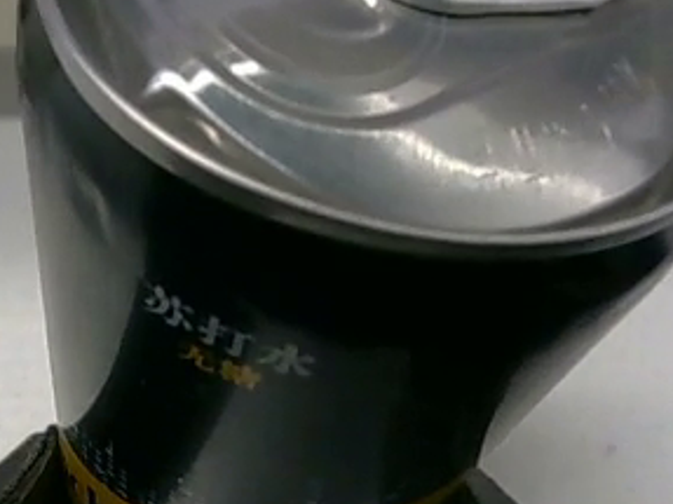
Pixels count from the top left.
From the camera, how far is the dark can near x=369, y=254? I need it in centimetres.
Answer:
Looks like 5.6 centimetres.
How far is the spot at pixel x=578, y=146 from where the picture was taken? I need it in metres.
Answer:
Depth: 0.061 metres.
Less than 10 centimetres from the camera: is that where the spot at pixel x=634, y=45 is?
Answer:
Yes.
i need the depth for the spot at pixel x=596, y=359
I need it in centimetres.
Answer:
23.0 centimetres or so.
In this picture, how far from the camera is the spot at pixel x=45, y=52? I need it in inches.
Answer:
About 2.4 inches from the camera.
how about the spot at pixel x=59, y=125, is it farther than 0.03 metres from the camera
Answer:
Yes.
